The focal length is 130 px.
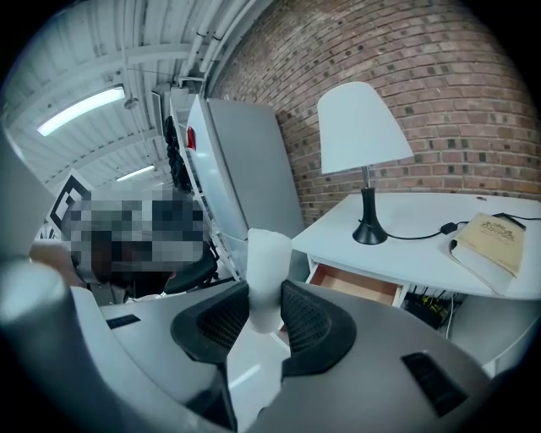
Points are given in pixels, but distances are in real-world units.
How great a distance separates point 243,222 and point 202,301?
659 millimetres

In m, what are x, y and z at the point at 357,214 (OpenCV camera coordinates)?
(0.371, -0.014, 0.470)

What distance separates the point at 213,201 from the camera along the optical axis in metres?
0.892

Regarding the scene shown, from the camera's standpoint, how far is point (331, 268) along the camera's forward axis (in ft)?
1.480

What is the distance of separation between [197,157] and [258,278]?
981 millimetres

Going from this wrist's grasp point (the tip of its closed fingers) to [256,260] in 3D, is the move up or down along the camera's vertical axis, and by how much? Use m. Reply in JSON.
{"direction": "up", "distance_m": 0.021}

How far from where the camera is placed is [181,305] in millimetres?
56

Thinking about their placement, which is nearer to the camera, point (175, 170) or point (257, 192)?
point (257, 192)

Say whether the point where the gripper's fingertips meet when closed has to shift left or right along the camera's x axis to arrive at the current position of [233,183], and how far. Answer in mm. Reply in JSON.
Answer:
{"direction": "left", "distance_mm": 181}

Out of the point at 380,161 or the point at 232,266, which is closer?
the point at 380,161

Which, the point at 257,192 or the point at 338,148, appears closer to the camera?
the point at 338,148

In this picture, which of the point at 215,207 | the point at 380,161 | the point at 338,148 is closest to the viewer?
the point at 380,161

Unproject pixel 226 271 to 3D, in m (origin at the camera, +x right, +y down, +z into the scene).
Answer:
(-0.551, 0.704, 1.577)

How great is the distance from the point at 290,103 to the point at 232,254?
4.406 feet

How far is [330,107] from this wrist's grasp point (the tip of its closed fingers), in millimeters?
326

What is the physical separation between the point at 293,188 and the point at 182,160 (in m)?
0.994

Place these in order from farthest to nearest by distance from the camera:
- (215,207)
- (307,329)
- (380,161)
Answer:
(215,207), (380,161), (307,329)

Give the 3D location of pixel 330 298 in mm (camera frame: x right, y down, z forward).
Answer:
(39, 51, 68)

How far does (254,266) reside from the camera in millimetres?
94

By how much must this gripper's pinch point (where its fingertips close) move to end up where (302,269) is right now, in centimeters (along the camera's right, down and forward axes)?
(31.2, 41.7, 99.2)

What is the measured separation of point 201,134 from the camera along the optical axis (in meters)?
0.594

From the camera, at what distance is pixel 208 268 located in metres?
0.970

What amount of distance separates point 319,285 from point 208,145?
2.827ft

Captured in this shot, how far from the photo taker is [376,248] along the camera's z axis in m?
0.265

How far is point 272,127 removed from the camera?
80.9cm

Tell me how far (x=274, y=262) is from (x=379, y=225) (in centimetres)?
35.1

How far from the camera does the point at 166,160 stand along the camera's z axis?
3581mm
